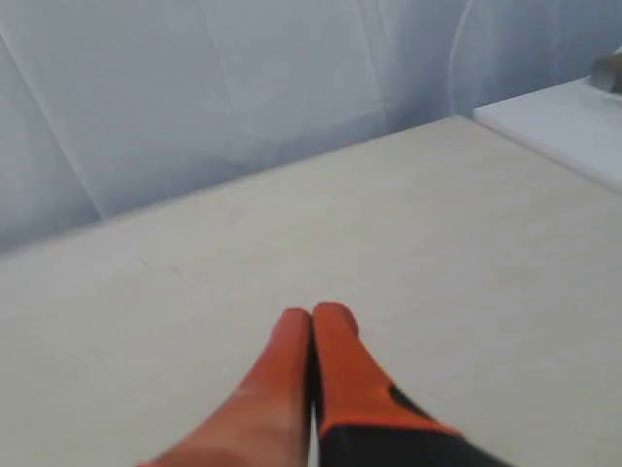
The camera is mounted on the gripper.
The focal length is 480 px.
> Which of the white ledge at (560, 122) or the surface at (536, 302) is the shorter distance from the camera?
The surface at (536, 302), I think.
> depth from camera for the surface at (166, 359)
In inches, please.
About 16.1 inches.
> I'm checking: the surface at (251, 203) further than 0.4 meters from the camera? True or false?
True
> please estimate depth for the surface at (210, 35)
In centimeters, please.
I'd estimate 61.5 centimeters.
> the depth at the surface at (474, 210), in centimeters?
Somewhere near 48.2 centimeters.
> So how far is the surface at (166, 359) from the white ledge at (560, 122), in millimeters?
It comes to 516 millimeters.
